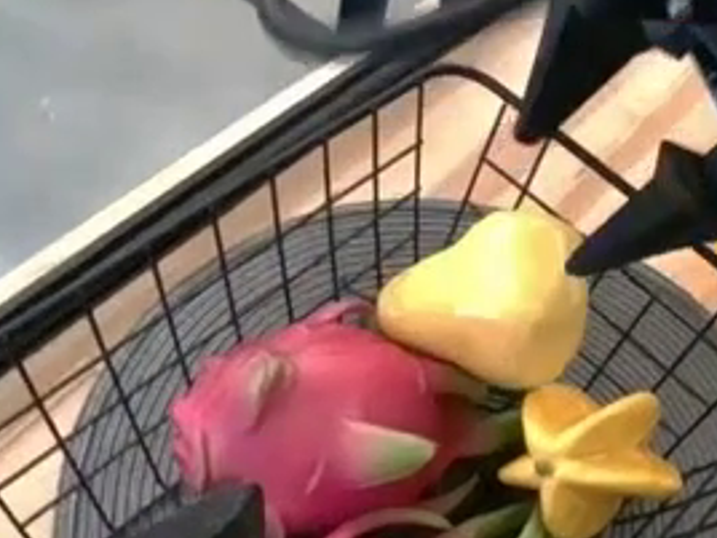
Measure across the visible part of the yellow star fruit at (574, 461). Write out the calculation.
Real size ≈ 7.1 cm
Edge pixels: (503, 483), (654, 437)
Size in pixels = √((654 − 503)² + (483 − 437)²) = 158 px
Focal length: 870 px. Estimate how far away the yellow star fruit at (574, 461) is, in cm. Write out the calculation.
Depth = focal length × real size ÷ size in pixels = 870 × 7.1 ÷ 158 = 39.1 cm
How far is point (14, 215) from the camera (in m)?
1.565
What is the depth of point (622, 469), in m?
0.362
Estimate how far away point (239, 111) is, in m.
1.783
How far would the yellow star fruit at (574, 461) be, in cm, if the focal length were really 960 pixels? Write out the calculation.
Depth = focal length × real size ÷ size in pixels = 960 × 7.1 ÷ 158 = 43.1 cm
